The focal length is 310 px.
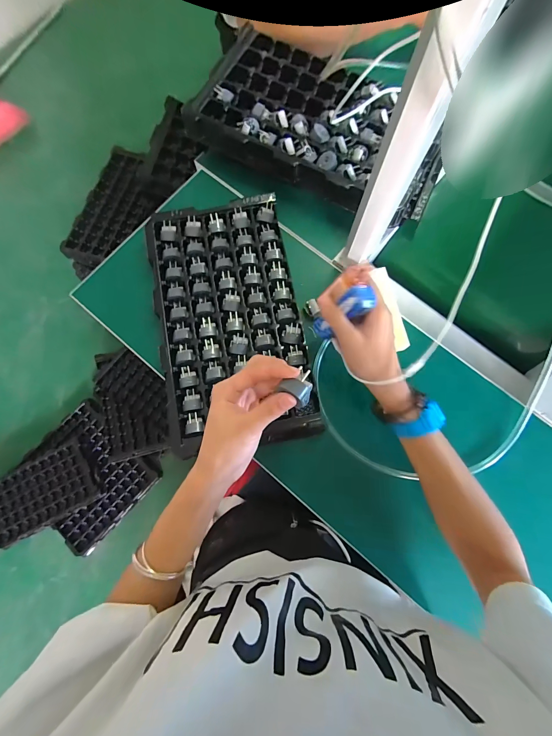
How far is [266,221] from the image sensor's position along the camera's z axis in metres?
0.469

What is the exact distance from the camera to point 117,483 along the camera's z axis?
1102 millimetres

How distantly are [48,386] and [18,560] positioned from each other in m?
0.615

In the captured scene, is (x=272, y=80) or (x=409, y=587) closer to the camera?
(x=409, y=587)

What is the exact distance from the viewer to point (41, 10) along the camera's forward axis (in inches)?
60.98

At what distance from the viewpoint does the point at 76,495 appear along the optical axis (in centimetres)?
107.3

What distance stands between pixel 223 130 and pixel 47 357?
46.99 inches

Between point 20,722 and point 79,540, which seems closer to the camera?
point 20,722

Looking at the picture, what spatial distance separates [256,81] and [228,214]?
0.212m

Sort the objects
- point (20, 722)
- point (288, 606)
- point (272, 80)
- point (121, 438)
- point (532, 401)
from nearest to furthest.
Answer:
point (20, 722)
point (288, 606)
point (532, 401)
point (272, 80)
point (121, 438)

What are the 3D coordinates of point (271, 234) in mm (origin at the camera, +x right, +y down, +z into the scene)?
(-6, -200, 466)

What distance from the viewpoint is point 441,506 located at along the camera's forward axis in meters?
0.346

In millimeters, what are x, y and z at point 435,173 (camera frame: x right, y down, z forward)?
(254, -310, 494)

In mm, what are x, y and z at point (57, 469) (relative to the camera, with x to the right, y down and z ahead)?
(-772, 358, 1096)

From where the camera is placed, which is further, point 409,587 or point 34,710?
point 409,587

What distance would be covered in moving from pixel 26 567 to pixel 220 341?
126.0 centimetres

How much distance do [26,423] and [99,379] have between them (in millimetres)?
438

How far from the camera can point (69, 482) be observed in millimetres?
1091

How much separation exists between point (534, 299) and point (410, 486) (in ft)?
1.360

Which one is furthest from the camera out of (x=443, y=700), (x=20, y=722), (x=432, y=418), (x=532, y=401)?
(x=532, y=401)

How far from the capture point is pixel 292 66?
482mm

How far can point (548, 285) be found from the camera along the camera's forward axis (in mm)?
515

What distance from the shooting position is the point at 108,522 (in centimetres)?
109.9
